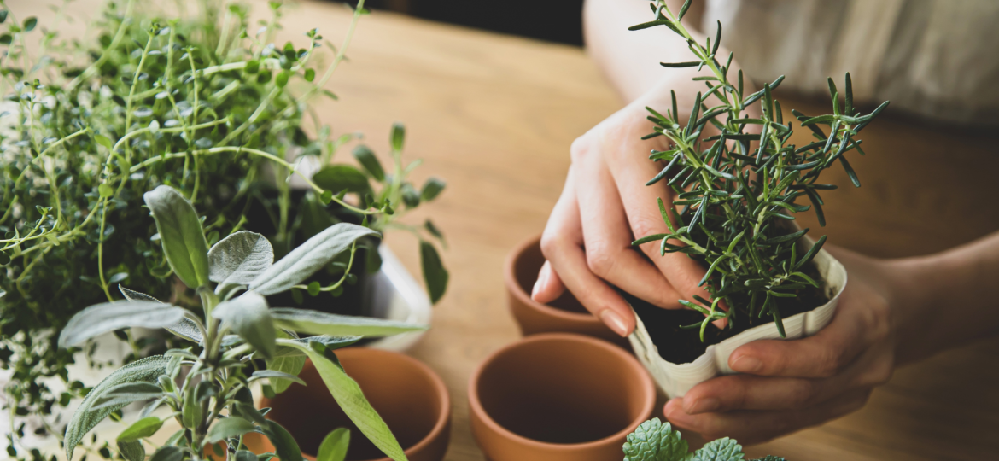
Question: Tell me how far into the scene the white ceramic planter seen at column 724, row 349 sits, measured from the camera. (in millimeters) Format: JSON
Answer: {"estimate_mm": 371}

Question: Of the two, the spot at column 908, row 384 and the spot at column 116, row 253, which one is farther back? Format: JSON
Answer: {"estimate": "spot at column 908, row 384"}

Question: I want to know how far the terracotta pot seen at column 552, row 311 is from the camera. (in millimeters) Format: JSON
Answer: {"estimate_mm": 447}

